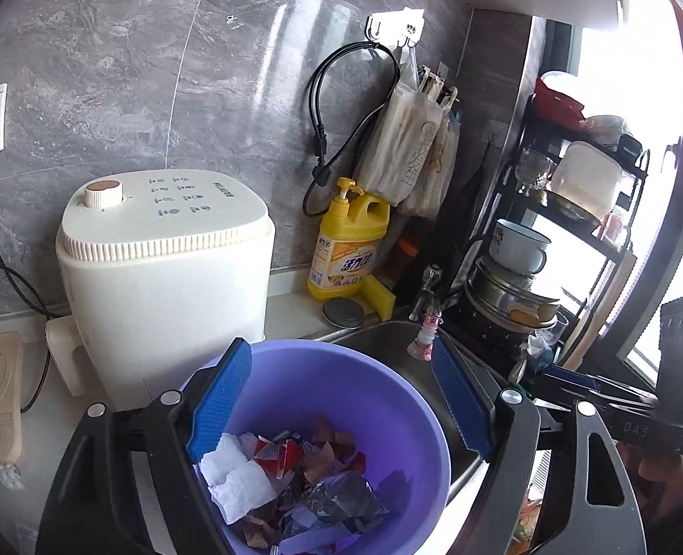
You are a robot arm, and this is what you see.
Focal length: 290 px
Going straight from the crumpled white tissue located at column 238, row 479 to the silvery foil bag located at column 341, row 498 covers 9 centimeters.
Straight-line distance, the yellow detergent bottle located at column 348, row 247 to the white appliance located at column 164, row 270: 38 centimeters.
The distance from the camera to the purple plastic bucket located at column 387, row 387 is 22 centimeters.
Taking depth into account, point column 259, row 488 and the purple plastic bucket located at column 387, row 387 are 14 centimeters apart.
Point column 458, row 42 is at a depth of 48 centimeters.
